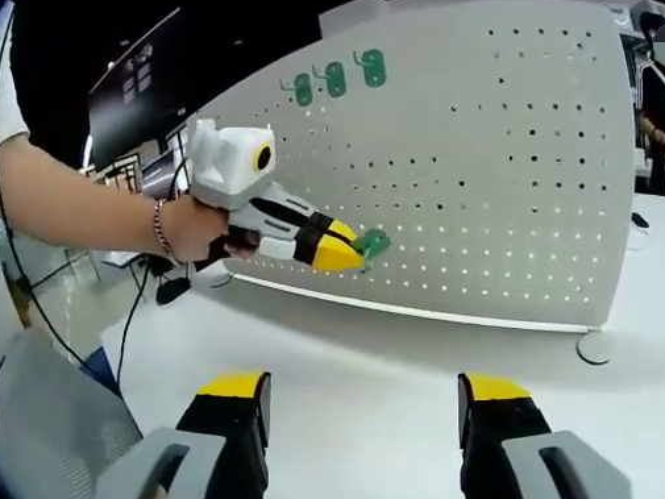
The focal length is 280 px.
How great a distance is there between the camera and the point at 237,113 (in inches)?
15.82

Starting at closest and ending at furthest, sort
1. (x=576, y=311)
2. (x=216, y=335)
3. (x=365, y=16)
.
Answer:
(x=576, y=311), (x=216, y=335), (x=365, y=16)

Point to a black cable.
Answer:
(128, 327)

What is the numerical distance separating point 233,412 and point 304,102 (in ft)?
1.139

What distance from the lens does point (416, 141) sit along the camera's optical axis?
268 mm

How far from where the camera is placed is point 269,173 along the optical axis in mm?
268

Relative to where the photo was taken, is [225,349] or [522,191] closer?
[522,191]

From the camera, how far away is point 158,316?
1.673ft

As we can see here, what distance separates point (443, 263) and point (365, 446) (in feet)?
0.718

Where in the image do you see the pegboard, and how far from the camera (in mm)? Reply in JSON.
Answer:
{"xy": [502, 171], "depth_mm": 228}

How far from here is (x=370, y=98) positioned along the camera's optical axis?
0.898 feet

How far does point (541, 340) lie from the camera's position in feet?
0.811

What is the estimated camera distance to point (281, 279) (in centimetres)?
51.1

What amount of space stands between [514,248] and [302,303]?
1.095ft

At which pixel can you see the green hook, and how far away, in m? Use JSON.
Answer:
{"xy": [370, 244], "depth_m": 0.250}

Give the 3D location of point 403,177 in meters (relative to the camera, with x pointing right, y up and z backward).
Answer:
(0.078, 0.080, -0.294)

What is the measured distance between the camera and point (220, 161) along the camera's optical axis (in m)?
0.219

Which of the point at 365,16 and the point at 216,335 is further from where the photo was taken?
the point at 365,16

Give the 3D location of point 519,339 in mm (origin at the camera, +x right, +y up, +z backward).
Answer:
(218, -109, -264)

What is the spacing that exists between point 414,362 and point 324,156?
0.273m
